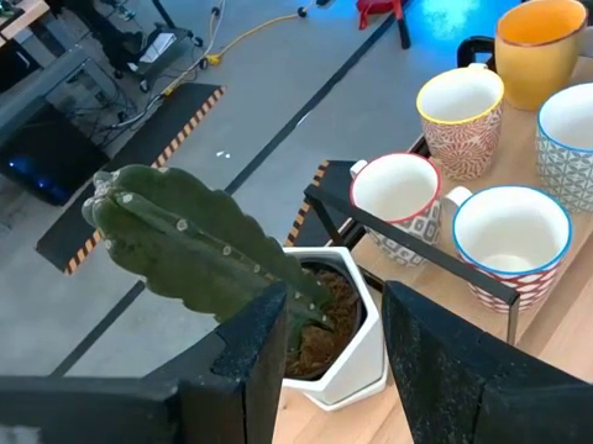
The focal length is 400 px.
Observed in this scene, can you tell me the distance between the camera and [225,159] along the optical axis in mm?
2300

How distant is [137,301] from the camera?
6.217ft

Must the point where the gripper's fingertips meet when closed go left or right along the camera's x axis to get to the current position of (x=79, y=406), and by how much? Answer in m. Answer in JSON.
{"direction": "left", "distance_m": 0.030}

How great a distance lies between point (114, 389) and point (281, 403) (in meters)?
0.468

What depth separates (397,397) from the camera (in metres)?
0.420

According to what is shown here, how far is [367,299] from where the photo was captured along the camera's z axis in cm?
35.0

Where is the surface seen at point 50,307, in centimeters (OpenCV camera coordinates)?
(-131.4, 45.8, 211.0)

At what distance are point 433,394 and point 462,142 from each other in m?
0.402

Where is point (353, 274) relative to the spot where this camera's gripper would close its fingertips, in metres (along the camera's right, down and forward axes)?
(0.042, 0.028, 0.256)

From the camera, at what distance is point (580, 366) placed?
376 mm

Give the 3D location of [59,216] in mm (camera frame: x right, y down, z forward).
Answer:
(-1537, -36, 2581)

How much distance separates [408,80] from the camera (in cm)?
210.9

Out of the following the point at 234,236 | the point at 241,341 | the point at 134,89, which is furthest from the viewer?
the point at 134,89

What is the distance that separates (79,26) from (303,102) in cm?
210.5

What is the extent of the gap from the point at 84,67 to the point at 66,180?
81.5cm

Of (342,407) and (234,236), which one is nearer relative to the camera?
(234,236)

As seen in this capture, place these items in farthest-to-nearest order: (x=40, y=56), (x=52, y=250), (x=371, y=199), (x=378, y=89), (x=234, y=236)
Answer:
(x=40, y=56)
(x=52, y=250)
(x=378, y=89)
(x=371, y=199)
(x=234, y=236)

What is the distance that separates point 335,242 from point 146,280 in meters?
0.284

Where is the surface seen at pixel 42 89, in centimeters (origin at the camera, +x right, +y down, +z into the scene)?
(-164.9, -86.2, 258.0)

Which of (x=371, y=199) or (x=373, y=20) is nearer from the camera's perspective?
(x=371, y=199)

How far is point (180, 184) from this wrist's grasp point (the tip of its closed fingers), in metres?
0.135

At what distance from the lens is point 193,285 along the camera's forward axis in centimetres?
23.2

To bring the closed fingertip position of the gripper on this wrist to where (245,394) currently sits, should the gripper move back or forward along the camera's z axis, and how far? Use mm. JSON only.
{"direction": "back", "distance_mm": 50}

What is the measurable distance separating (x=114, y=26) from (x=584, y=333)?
142.12 inches

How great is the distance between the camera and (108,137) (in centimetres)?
289.7

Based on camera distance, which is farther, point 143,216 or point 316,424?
point 316,424

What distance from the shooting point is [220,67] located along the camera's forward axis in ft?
9.695
